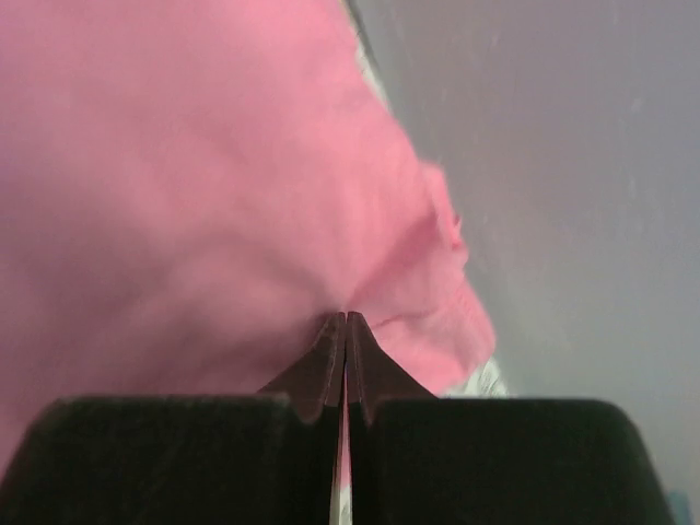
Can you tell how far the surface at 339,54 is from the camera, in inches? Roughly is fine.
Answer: About 7 inches.
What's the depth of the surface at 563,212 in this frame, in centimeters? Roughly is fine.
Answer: It's about 19 centimeters away.
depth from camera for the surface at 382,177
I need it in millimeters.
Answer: 174 millimeters.
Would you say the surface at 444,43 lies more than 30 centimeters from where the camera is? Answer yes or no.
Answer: No.
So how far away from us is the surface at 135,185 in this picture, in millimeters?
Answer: Around 117 millimeters.
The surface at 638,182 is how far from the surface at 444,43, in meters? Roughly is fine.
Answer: About 0.09 meters apart.
